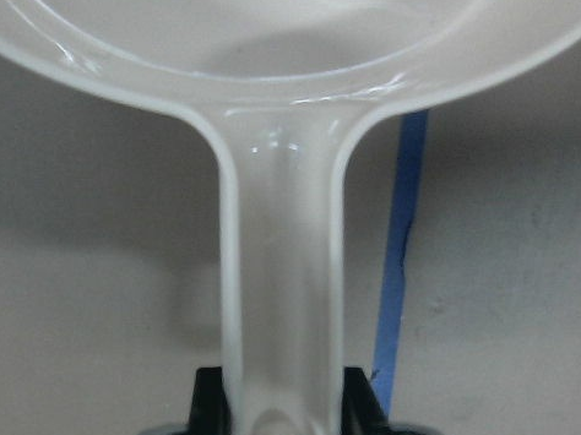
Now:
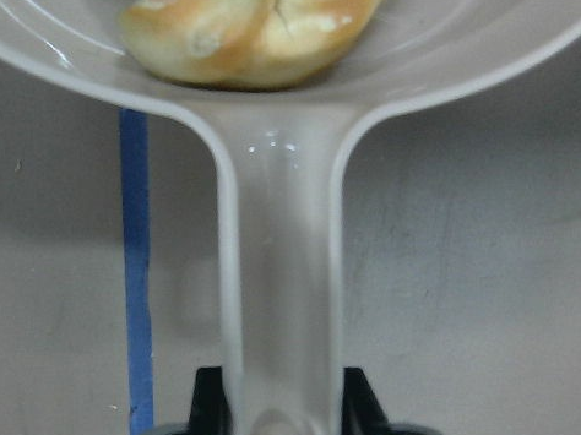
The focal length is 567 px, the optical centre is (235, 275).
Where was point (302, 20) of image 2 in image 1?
out of view
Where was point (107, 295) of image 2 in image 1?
[370, 255]
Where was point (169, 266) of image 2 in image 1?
[432, 226]
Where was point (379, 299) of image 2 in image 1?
out of view
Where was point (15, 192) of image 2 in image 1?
hidden
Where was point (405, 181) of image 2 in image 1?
out of view
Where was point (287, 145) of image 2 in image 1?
moved
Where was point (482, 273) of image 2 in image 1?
out of view
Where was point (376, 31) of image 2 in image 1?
out of view
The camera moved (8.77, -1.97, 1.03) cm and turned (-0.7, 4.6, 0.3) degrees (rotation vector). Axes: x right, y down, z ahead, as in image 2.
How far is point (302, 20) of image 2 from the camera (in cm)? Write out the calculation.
Same point in image 1: out of view, so can't triangulate
Depth ~ 15.3 cm
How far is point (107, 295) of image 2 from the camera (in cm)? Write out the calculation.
Same point in image 1: (370, 255)
Lens distortion: small
With the camera's turn undone = (370, 255) rotated by (0.7, -4.6, -0.3) degrees = (323, 248)
Disparity in x = 323 - 107 = 216 px
Pixels from centre = 323 - 235 = 88 px
Depth = (focal length * move right - pixels from centre * move ahead) / disparity = (567 * 8.77 - 88 * 1.03) / 216 = (4972.59 - 90.64) / 216 = 4881.95 / 216 = 22.6 cm
